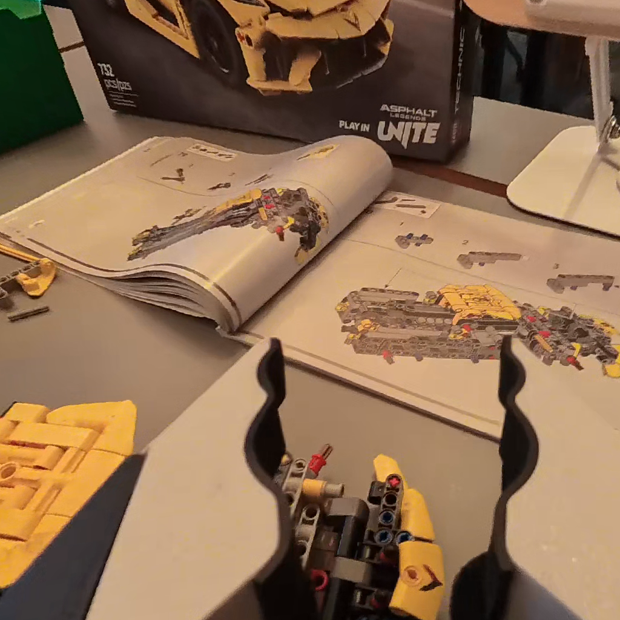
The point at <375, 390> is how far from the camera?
25.4 cm

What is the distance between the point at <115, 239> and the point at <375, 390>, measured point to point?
24.9 cm

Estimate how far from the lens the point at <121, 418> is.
18.6 cm

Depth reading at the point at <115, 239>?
41.0 cm

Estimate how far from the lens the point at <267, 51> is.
47.2 cm

